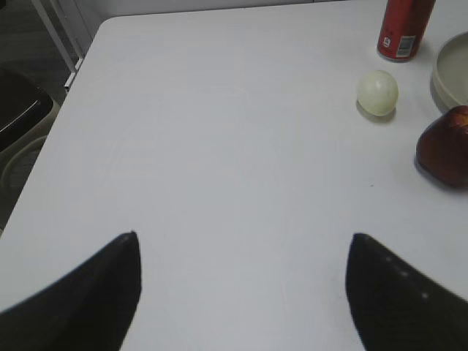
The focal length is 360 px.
> what depth is the egg at column 377, row 88 at
Tell me briefly.
0.408 metres.
> Tell me the sideways distance I'd have to cover to line up with the egg at column 377, row 88. Tell me briefly.
0.158 metres right or so.
